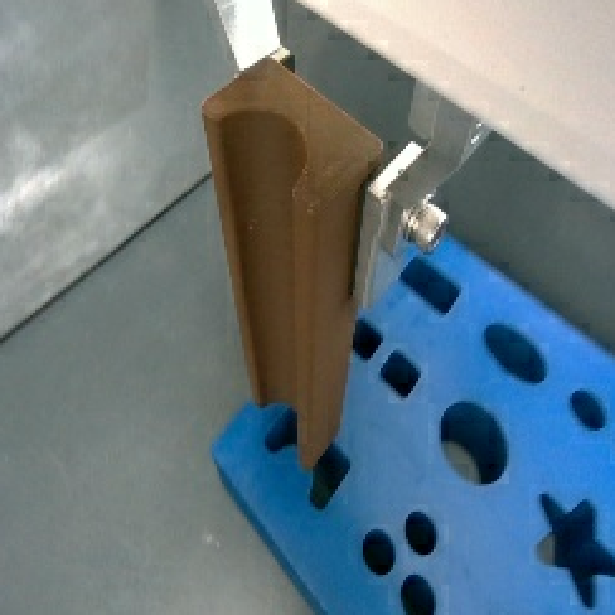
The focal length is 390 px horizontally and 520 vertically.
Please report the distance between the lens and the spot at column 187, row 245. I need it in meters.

~0.403 metres

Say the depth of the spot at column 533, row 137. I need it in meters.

~0.068 metres

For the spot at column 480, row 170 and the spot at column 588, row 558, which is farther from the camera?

The spot at column 480, row 170

